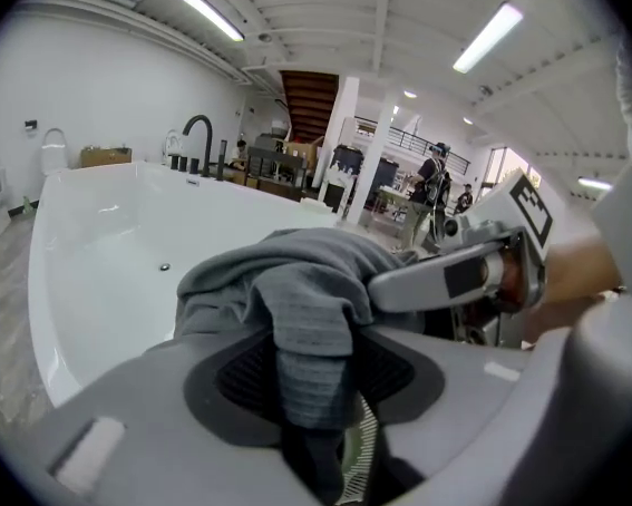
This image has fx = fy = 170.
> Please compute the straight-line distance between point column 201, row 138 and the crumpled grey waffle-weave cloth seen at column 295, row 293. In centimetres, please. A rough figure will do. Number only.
433
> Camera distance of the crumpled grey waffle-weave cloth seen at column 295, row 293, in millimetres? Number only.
91
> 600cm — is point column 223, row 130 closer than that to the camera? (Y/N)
Y
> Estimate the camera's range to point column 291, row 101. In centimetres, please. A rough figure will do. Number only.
307
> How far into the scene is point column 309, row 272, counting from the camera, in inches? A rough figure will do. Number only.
4
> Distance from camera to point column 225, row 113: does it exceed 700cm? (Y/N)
N
